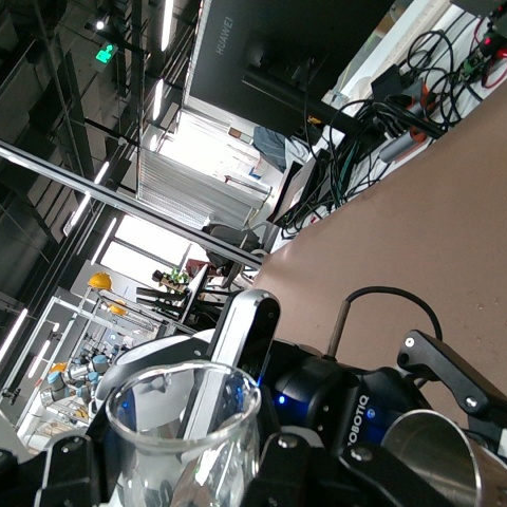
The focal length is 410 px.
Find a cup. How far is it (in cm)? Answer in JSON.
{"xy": [184, 417], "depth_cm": 15.6}
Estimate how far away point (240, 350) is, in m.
0.307
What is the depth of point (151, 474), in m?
0.118
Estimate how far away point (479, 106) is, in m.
0.541
